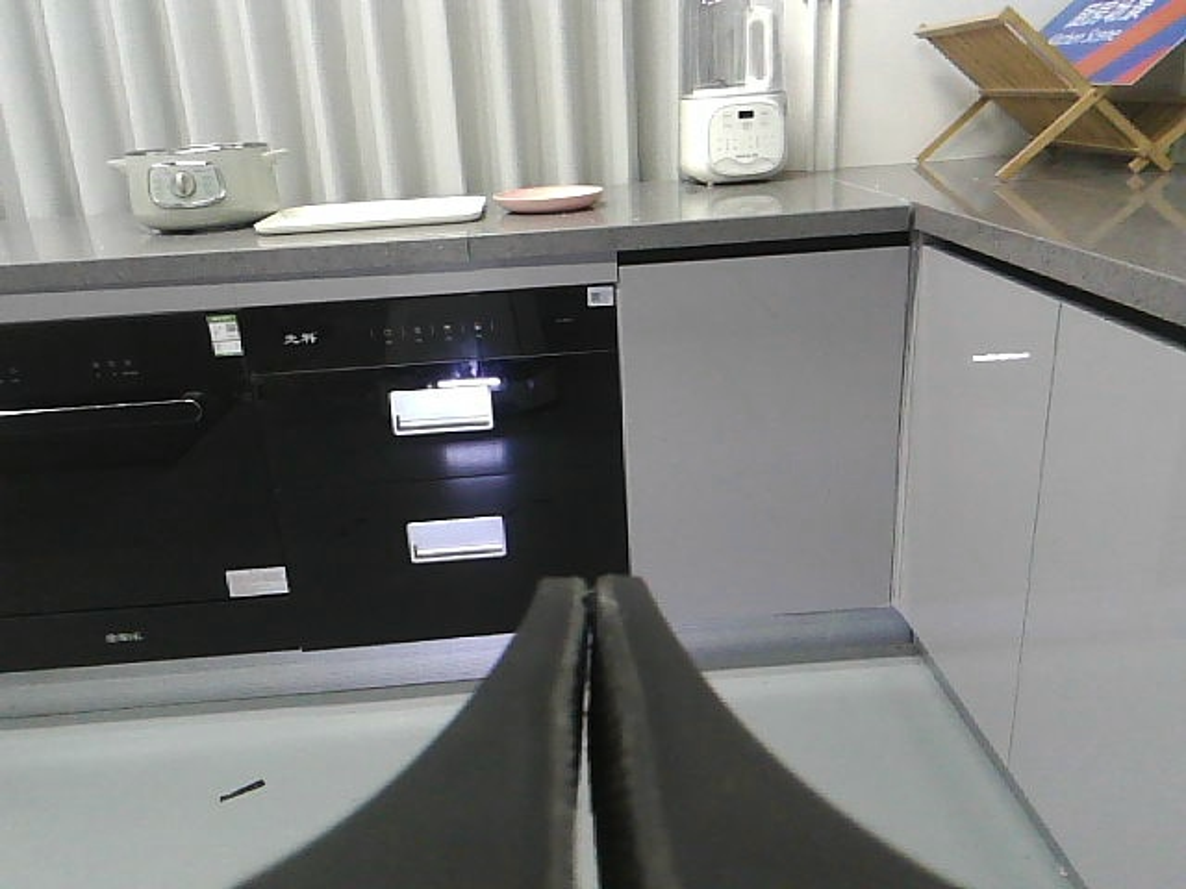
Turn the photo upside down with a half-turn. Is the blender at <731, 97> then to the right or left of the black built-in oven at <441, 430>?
left
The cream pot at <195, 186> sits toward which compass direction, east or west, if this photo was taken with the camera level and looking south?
east
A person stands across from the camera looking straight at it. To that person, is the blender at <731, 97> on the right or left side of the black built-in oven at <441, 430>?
left
